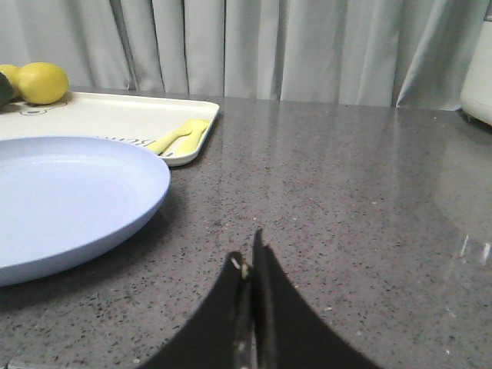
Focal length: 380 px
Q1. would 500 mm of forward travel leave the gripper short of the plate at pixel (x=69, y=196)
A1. no

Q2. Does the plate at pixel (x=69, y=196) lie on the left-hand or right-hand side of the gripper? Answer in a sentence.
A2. Measured against the claw, the plate at pixel (x=69, y=196) lies left.

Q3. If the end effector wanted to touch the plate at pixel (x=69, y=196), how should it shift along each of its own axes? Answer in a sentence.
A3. The TCP reaches the plate at pixel (x=69, y=196) after a tool-frame translation of 160 mm left, 66 mm down and 214 mm forward.

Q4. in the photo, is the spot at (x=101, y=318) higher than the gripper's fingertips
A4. No.

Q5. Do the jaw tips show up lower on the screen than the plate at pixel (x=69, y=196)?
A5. Yes.

